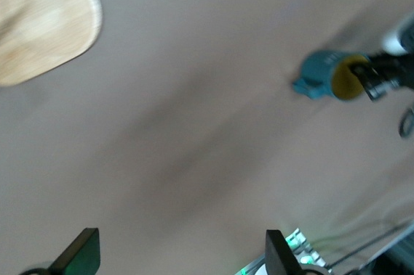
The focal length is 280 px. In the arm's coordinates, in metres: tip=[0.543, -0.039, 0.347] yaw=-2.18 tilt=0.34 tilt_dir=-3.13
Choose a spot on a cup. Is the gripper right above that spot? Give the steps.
Cup: pixel (327, 76)
Where the gripper would land: (153, 94)
Gap right in the image ≈ 0.273 m
Gap up in the image ≈ 0.030 m
Image right, in the arm's axes = (cos(yaw), sin(yaw)) = (cos(-2.18), sin(-2.18)) = (-0.572, -0.820)
Image up, in the arm's axes = (-sin(yaw), cos(yaw)) = (0.820, -0.572)
Move = gap right * image right + gap up * image up = 0.273 * (-0.572, -0.820) + 0.030 * (0.820, -0.572) = (-0.132, -0.241) m
New position = tip + move = (0.543, -0.039) + (-0.132, -0.241) = (0.411, -0.280) m
Distance to move = sqrt((-0.132)^2 + (-0.241)^2) = 0.275 m
Lined up (within 0.02 m)? 0.275 >= 0.02, so no
